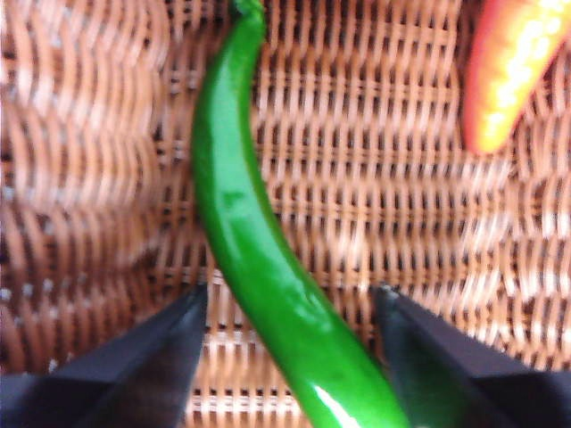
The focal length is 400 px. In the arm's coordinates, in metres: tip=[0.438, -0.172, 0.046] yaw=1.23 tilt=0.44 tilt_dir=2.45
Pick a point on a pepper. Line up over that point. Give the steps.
Pepper: at (259, 267)
Spot straight below the gripper: (295, 311)
Offset right in the image ≈ -0.011 m
Offset up in the image ≈ 0.014 m
Image right, in the arm's axes = (cos(yaw), sin(yaw)) = (cos(1.23), sin(1.23)) = (0.334, 0.942)
Image up, in the arm's axes = (-sin(yaw), cos(yaw)) = (-0.942, 0.334)
Move = offset right × image right + offset up × image up = -0.011 × (0.334, 0.942) + 0.014 × (-0.942, 0.334) = (-0.017, -0.006) m
New position = tip + move = (0.438, -0.172) + (-0.017, -0.006) = (0.421, -0.178) m
Distance to move = √((-0.017)² + (-0.006)²) = 0.018 m
Lined up before moving (within 0.02 m)? 0.018 < 0.02, so yes
